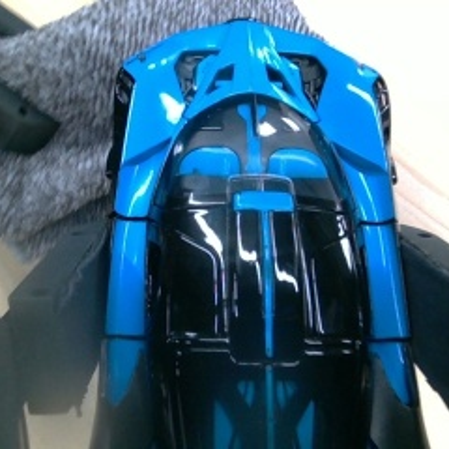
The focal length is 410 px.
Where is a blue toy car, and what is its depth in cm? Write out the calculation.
Location: (257, 322)
Endpoints: (113, 233), (395, 233)
Size in the image = 395 - 113 = 282 px
Actual size: about 5.4 cm
Depth = focal length * actual size / size in the image = 410 * 5.4 / 282 = 7.9 cm
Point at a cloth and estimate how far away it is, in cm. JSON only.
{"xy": [28, 195], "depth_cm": 12.9}
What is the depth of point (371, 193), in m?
0.08
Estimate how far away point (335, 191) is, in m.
0.08
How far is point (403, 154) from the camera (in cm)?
20.8
